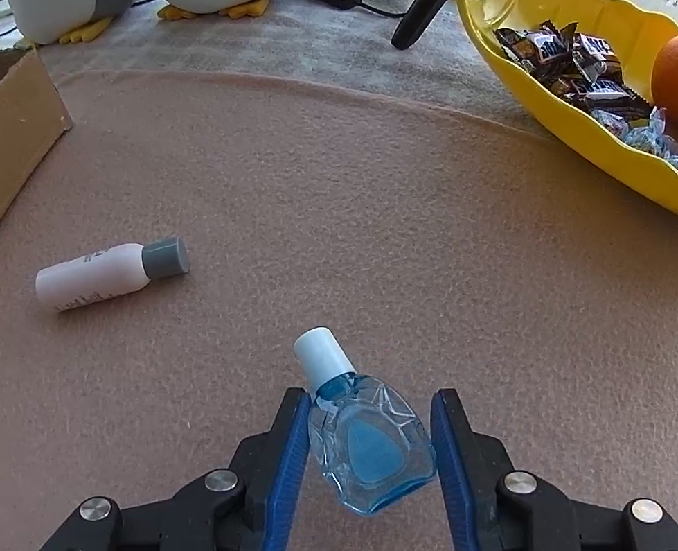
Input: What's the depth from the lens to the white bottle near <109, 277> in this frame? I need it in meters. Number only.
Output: 0.157
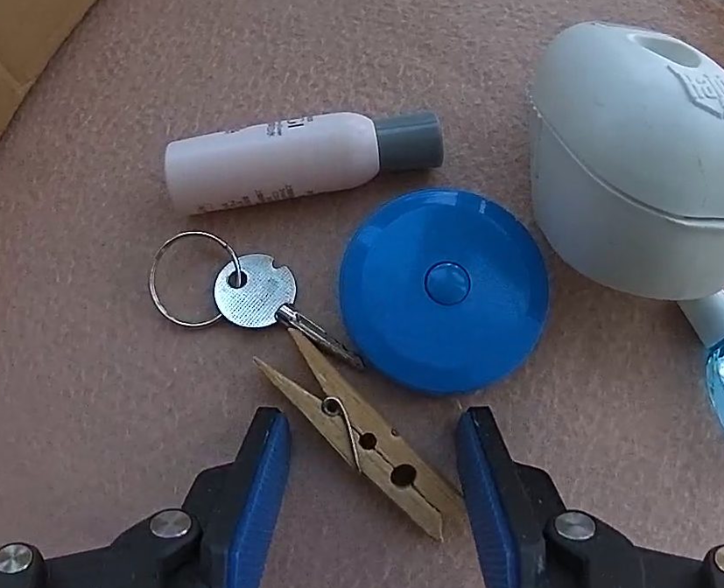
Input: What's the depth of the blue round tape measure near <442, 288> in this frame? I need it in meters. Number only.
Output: 0.121
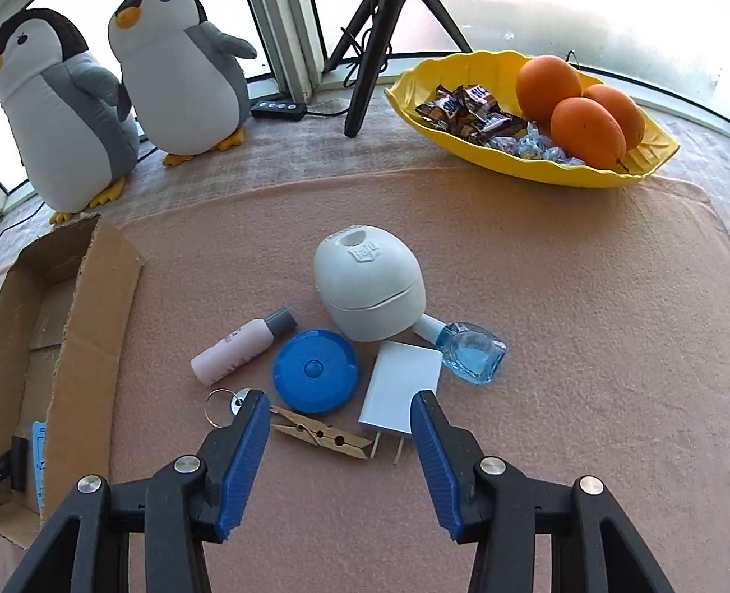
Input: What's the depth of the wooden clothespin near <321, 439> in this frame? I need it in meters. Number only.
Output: 0.170
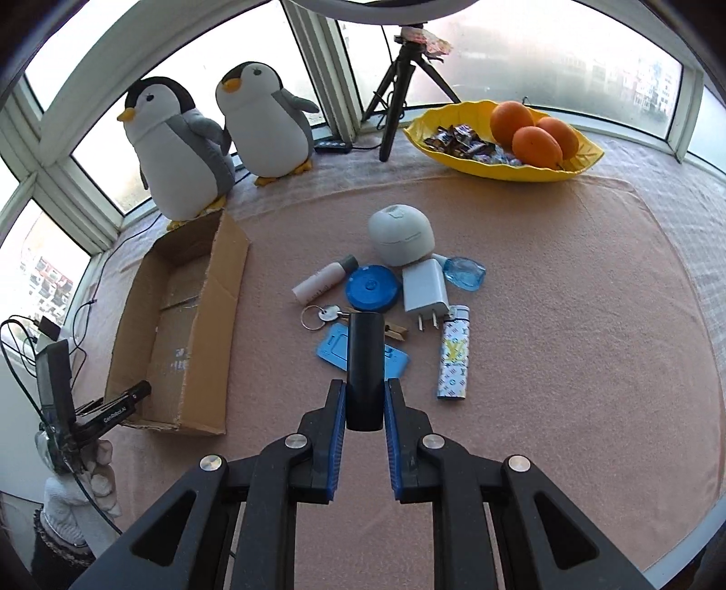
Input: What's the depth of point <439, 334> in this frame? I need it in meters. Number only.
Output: 0.238
